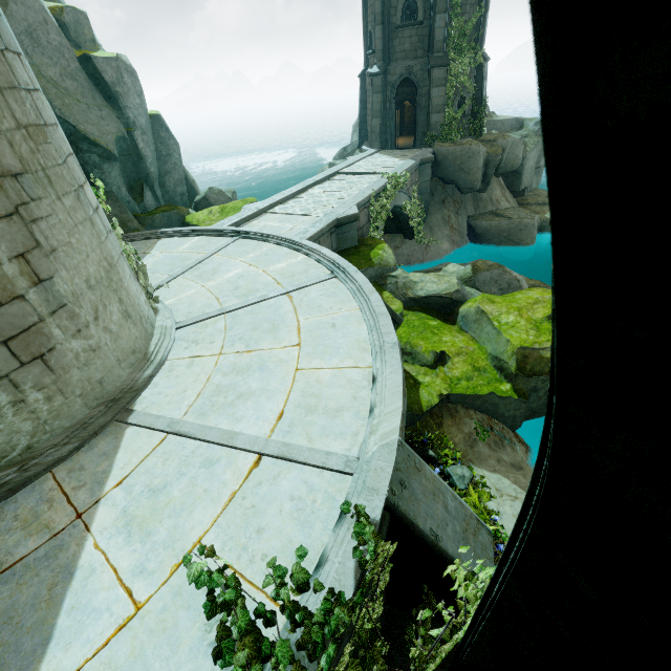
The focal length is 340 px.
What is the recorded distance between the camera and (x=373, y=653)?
12.1 feet

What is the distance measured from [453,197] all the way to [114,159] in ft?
56.7

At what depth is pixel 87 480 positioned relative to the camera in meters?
4.22

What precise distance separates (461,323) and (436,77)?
1564 cm

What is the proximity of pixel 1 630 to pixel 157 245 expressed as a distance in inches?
401

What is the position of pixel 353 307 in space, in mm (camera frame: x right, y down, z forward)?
(373, -564, 6816)

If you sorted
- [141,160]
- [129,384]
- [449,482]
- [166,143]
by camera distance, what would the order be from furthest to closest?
[166,143], [141,160], [449,482], [129,384]

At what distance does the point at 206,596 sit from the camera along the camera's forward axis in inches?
113

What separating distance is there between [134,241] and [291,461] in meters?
11.0

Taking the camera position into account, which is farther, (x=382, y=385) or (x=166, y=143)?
(x=166, y=143)

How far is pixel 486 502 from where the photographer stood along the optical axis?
282 inches

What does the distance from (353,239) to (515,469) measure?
8.53 m

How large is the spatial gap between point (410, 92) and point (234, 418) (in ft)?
71.2

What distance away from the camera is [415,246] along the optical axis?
19.4 meters

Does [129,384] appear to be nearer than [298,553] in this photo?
No

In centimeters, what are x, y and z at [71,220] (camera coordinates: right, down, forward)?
(-364, -158, 463)

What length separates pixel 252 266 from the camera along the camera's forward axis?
894cm

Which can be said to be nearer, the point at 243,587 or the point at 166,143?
the point at 243,587

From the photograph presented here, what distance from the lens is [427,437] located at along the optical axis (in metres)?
8.12

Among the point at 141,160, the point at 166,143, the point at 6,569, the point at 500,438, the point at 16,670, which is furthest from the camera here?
the point at 166,143

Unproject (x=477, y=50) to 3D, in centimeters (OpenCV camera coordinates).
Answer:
(770, -1543, 1819)

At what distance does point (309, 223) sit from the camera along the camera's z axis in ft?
35.5

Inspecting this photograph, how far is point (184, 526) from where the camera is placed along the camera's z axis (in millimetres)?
3643
